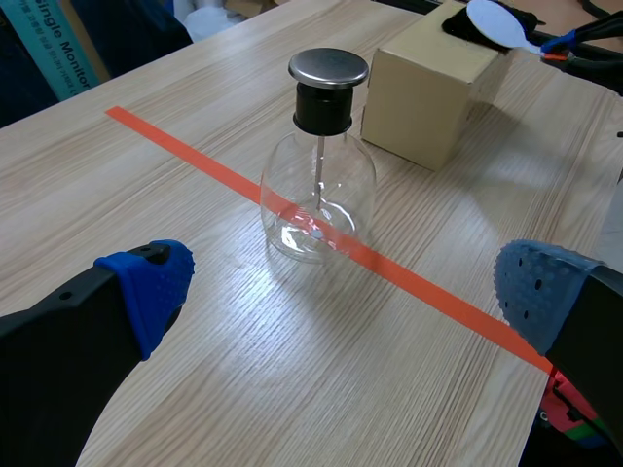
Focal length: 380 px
3D dist pixel [192, 31] to the electroscope at pixel [318, 175]: 2.023 meters
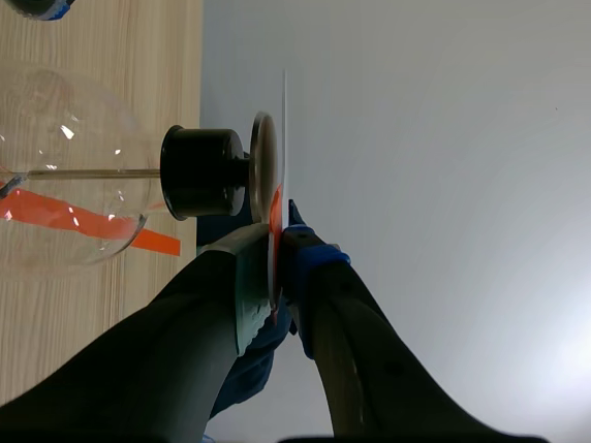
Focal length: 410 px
3D dist pixel [42, 266] to the black stopper at pixel [201, 172]: 0.168 meters
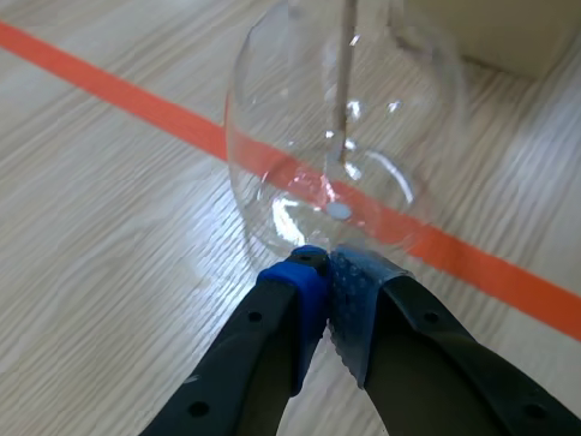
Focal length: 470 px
3D dist pixel [471, 178] to pixel [48, 95]: 0.249 meters
